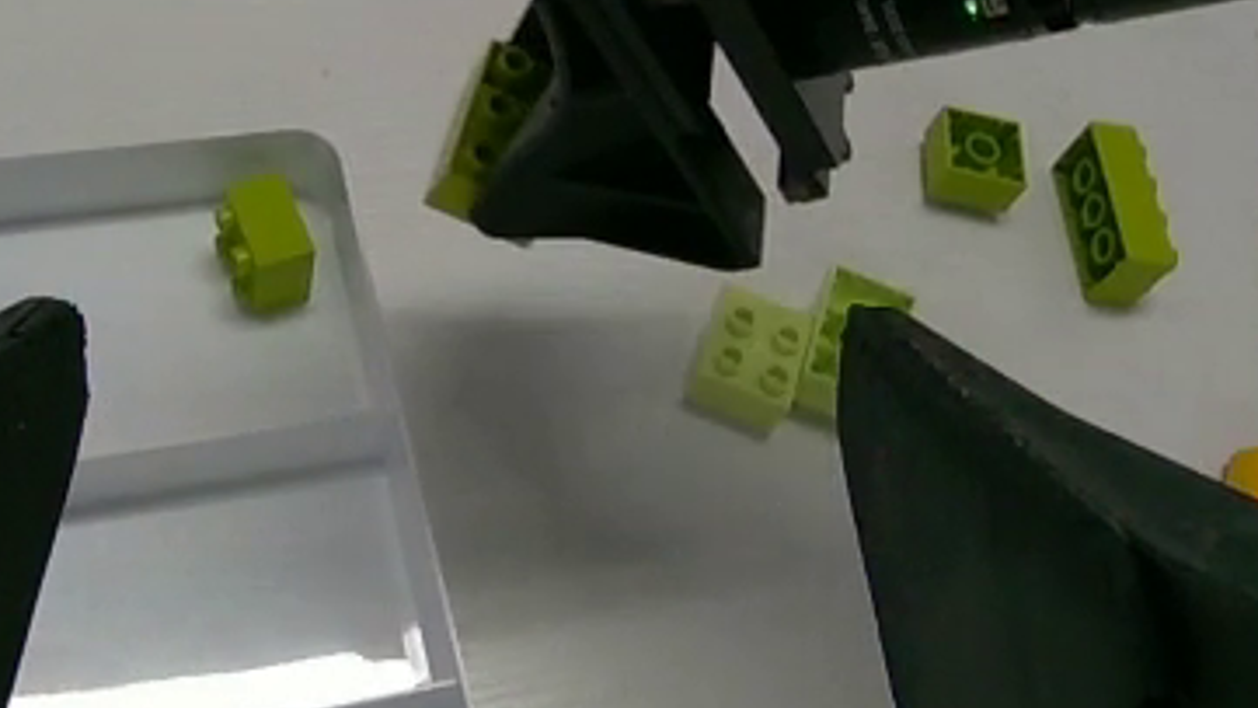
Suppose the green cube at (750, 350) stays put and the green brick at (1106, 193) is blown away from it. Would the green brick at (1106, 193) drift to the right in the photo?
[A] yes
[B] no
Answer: A
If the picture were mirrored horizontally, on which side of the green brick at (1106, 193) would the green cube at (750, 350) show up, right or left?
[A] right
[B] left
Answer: A
